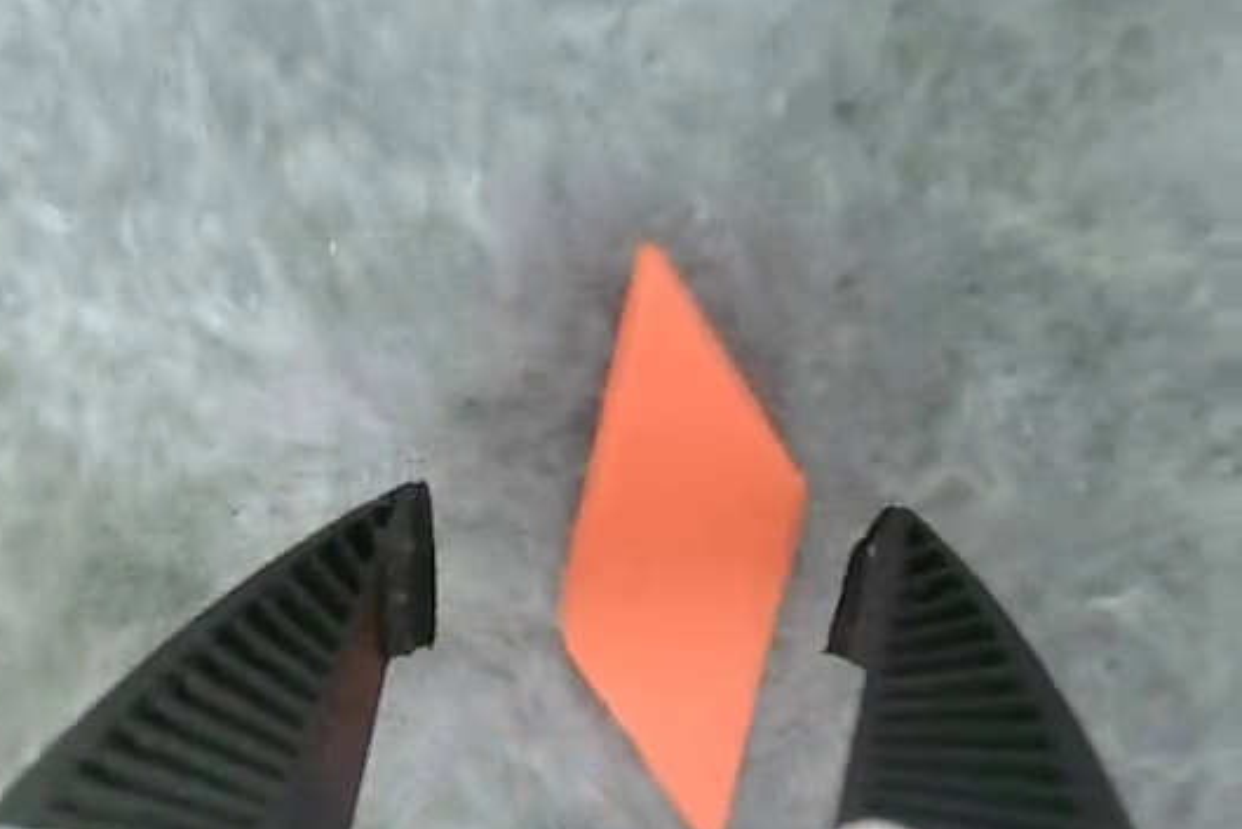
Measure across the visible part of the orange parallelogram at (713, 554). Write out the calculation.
Actual size ≈ 2.7 cm
Edge pixels: (575, 523), (790, 572)
Size in pixels = √((790 - 575)² + (572 - 523)²) = 221 px
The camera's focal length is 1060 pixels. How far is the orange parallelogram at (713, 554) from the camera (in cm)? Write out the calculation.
Distance = focal length · actual size / size in pixels = 1060 · 2.7 / 221 = 13.0 cm
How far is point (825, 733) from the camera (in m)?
0.140
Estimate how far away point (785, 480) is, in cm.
12.6
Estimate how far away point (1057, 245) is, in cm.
13.4
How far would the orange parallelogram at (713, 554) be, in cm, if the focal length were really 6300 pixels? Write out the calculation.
Distance = focal length · actual size / size in pixels = 6300 · 2.7 / 221 = 77.0 cm
